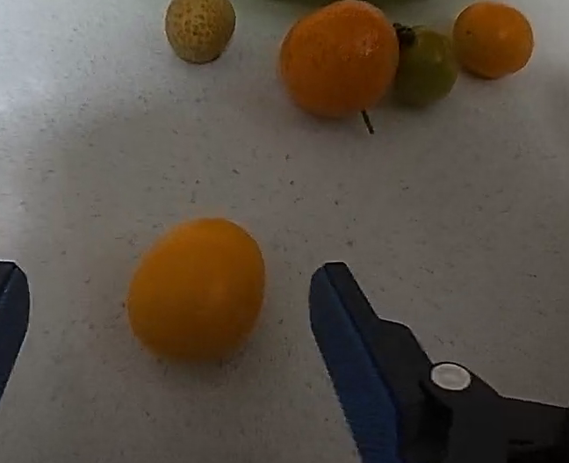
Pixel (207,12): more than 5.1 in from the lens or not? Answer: yes
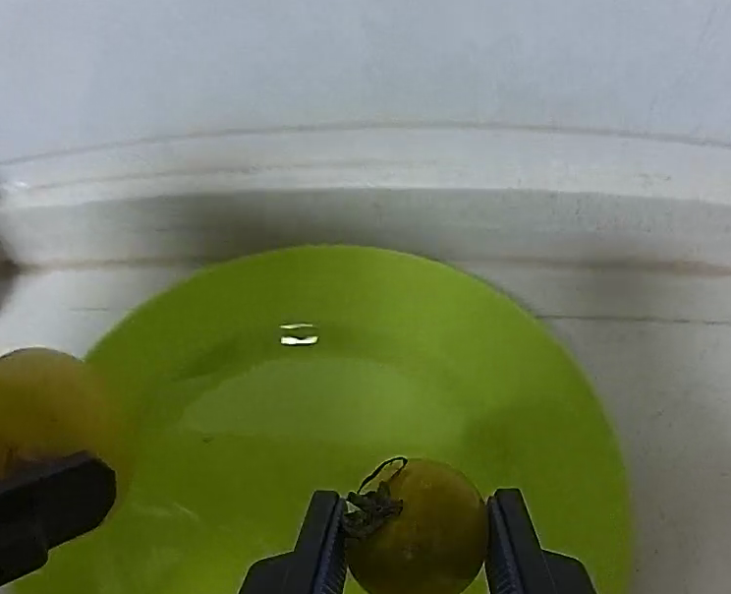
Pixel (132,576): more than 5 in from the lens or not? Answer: yes
